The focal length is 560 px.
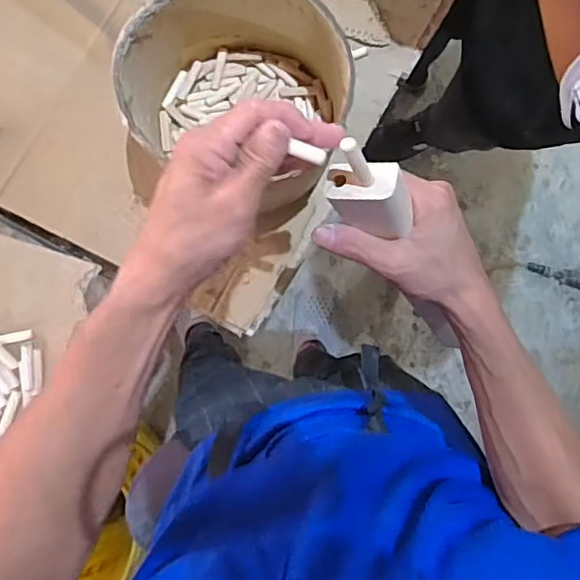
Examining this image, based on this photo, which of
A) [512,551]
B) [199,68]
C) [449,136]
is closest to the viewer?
[512,551]

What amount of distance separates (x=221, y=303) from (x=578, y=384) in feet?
3.919

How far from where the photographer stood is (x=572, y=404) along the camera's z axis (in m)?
1.497

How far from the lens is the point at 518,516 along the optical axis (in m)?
0.461

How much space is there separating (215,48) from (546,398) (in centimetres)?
51.7

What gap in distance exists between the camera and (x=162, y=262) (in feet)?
1.148

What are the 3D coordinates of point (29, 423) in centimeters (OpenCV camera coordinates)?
(-15.4, 7.6, 38.4)

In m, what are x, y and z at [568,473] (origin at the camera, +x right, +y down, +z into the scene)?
(0.211, 0.136, 0.425)

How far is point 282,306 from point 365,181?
3.698 feet

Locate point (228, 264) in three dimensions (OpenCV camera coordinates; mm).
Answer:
(-69, -34, 688)

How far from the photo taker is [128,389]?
38.8cm

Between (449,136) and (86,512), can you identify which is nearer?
(86,512)

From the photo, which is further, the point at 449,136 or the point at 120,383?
the point at 449,136

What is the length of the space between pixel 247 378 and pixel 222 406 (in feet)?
0.266

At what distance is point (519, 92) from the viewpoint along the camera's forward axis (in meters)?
0.616

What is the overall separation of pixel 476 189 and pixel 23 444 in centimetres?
128.1

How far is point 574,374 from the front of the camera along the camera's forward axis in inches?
58.17

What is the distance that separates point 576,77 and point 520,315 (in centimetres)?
113.5

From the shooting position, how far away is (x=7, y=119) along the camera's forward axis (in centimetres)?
68.1

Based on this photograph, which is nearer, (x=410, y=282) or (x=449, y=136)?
(x=410, y=282)

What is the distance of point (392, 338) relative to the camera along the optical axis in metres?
1.452

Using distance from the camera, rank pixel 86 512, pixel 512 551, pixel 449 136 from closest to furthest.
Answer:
pixel 512 551 < pixel 86 512 < pixel 449 136

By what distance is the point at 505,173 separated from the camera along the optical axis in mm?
1421
